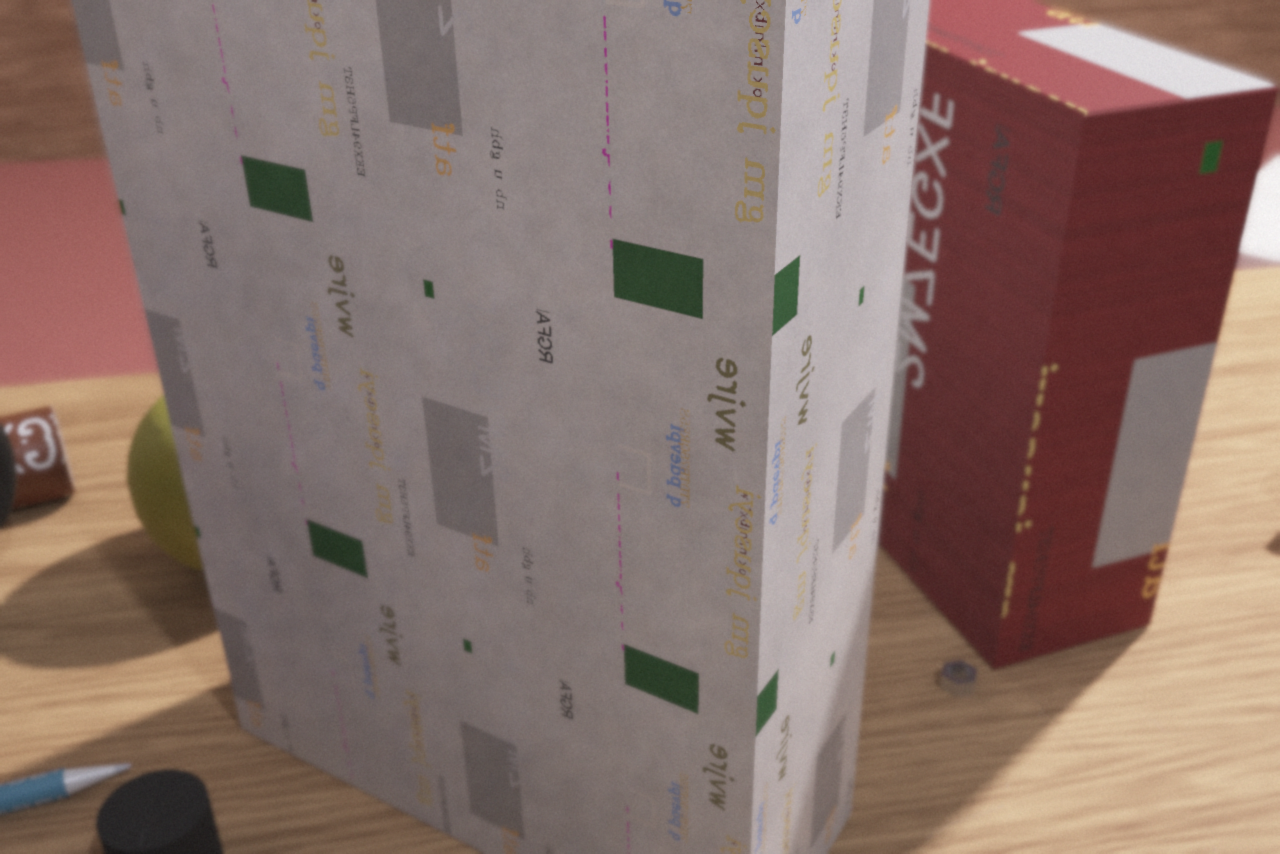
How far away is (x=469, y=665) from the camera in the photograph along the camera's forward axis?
0.289 metres

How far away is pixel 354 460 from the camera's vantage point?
0.278 m

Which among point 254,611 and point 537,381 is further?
point 254,611

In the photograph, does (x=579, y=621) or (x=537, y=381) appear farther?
(x=579, y=621)

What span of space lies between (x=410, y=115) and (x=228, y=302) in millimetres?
76

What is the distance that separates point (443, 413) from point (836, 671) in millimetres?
105

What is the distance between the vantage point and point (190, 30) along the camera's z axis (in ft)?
0.804

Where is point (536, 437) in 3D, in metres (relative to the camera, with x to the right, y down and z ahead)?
(-0.020, 0.002, 0.245)

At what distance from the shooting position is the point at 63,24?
283.4cm

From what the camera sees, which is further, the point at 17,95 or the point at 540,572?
the point at 17,95

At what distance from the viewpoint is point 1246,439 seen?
488 millimetres

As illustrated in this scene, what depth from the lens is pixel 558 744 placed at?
285 mm

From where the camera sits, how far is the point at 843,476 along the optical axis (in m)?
0.255

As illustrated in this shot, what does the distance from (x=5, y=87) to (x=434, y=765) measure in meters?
3.041

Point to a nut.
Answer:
(963, 675)

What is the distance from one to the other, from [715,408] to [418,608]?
10.5 centimetres

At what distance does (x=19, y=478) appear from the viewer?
0.444 metres

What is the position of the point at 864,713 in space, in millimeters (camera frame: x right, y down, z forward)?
(64, 81, 364)
